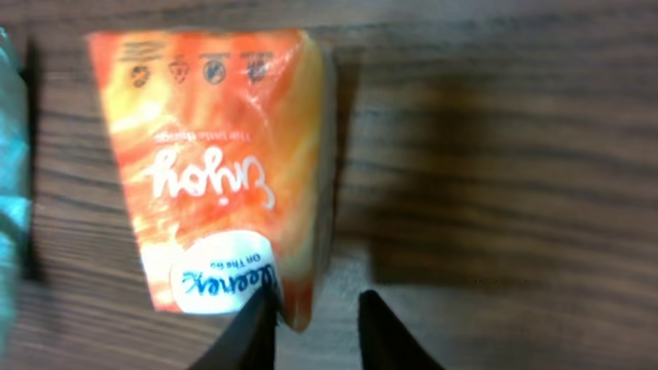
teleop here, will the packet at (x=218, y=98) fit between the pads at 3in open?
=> Yes
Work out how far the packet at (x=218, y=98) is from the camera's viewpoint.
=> 2.9in
